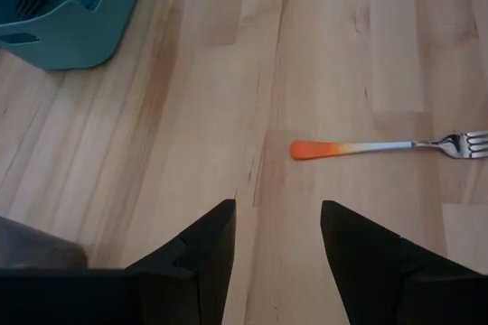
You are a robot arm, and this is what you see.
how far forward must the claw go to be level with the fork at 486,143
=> 11.9 cm.
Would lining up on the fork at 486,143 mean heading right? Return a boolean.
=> True
